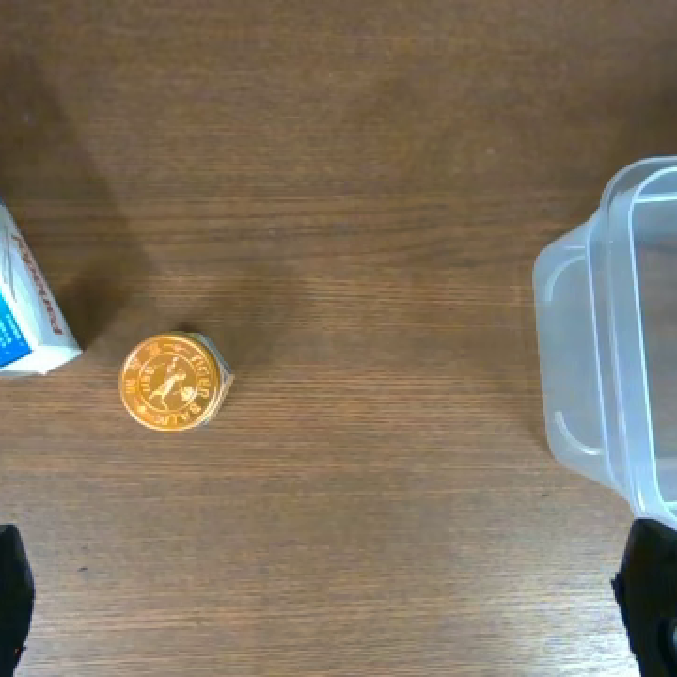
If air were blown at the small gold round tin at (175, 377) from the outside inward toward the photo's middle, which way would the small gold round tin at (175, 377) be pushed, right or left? right
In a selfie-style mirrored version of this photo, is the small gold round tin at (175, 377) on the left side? no
